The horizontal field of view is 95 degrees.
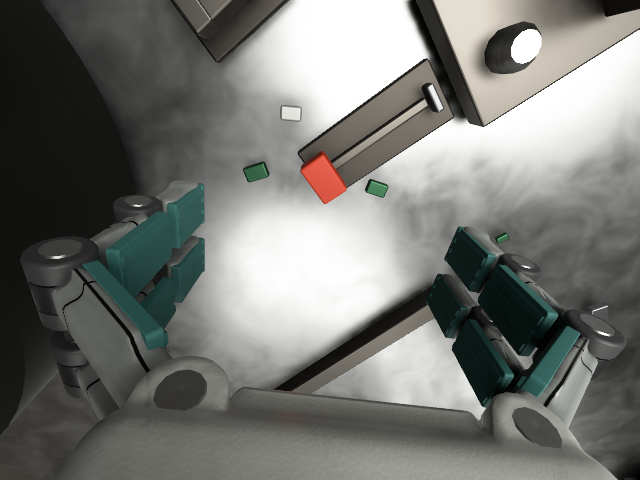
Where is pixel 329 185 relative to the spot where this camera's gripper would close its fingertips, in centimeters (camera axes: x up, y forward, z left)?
(4.6, 7.8, -0.4)

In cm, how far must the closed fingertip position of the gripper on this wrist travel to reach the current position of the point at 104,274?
9.6

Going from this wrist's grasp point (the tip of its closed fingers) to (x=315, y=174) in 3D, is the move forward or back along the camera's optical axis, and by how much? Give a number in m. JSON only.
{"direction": "forward", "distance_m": 0.074}

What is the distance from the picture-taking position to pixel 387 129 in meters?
0.23

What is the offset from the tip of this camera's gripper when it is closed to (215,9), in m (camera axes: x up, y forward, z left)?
(0.140, 0.025, 0.065)

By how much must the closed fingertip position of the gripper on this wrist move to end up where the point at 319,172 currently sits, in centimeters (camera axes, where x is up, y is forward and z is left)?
(5.5, 7.3, 0.4)

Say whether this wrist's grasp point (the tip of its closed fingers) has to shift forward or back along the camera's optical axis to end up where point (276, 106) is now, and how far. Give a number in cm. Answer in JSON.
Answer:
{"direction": "forward", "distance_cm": 9.4}

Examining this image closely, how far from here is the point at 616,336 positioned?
8.3cm

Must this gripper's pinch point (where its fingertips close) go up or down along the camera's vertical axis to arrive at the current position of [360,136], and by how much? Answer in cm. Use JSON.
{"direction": "up", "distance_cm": 8.8}

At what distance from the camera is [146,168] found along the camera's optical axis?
10.48 inches

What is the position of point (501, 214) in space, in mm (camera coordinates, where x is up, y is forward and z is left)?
(25, 289, -178)

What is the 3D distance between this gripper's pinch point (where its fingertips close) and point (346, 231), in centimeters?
15.0

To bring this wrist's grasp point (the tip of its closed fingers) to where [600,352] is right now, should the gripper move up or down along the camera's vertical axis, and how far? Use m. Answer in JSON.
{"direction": "down", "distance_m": 0.027}

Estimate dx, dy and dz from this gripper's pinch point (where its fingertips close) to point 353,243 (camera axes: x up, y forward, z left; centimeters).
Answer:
(0.1, 15.4, -3.1)

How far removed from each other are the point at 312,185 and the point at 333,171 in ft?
0.06

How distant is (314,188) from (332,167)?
0.069ft

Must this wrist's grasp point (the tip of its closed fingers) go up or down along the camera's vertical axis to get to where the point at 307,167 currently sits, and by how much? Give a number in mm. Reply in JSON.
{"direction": "up", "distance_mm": 58}

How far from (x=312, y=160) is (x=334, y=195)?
0.03m

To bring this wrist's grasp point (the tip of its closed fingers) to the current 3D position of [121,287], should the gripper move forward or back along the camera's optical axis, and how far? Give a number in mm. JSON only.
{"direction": "back", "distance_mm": 82}

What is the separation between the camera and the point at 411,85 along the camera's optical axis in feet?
0.73
